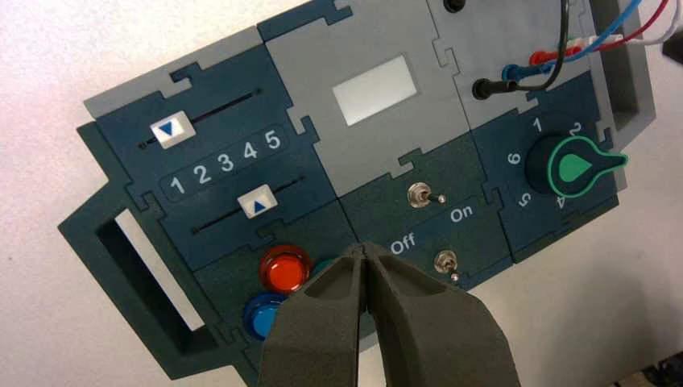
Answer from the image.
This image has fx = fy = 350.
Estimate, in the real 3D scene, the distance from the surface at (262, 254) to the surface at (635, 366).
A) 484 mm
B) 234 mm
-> A)
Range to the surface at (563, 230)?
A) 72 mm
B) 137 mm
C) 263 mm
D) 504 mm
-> C)
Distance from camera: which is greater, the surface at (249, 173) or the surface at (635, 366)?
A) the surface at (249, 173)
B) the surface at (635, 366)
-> B)
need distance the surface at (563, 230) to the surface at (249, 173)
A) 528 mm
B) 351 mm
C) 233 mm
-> C)
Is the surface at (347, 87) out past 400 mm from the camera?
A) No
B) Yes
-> A)
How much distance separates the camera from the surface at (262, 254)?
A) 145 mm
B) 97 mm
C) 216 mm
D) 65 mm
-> C)
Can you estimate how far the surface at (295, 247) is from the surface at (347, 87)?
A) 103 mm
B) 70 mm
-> A)
